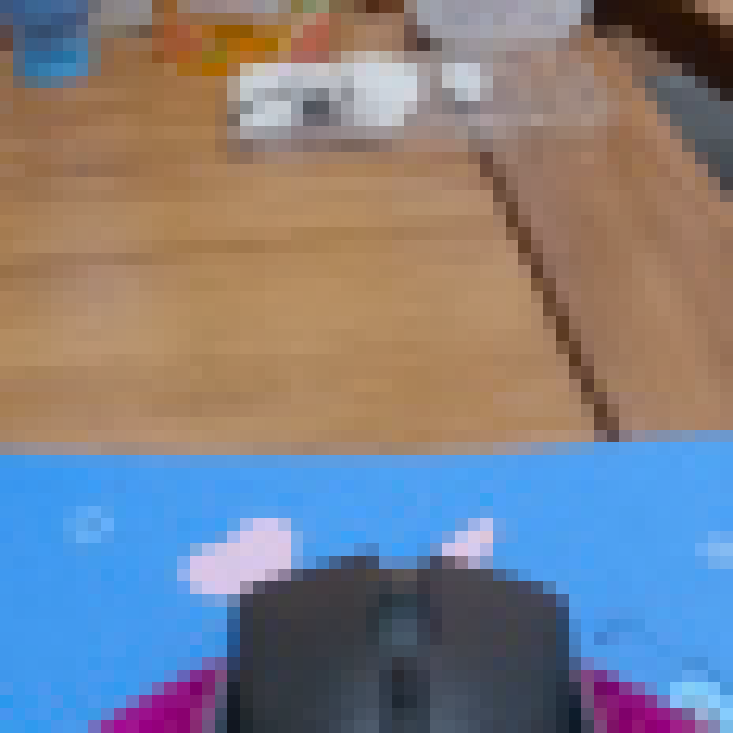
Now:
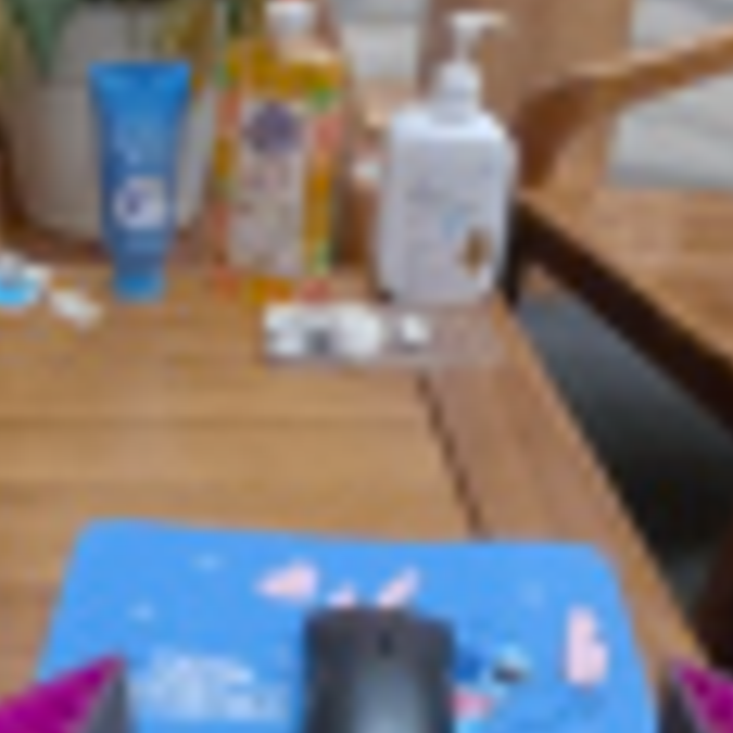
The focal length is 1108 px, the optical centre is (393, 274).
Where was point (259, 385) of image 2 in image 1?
[220, 189]
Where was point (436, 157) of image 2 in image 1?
out of view
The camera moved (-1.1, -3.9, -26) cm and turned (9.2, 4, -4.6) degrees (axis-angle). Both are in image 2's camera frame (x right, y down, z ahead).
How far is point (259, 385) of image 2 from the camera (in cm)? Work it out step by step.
Match in image 1: (220, 189)
Lens distortion: small
With the camera's turn undone = (220, 189) rotated by (-9.2, -4, 4.6) degrees = (140, 350)
Parallax in x = 140 − 259 = -119 px
Pixels from centre = 140 − 393 = -253 px
Depth = (focal length × move right − pixels from centre × move ahead) ÷ parallax = (1108 × (-1.1) − (-253) × (-26)) ÷ (-119) = (-1218.8 − 6578) ÷ (-119) = -7796.8 ÷ (-119) = 65.5 cm
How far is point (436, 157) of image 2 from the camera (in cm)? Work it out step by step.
Match in image 1: out of view, so can't triangulate
Depth ≈ 72.7 cm
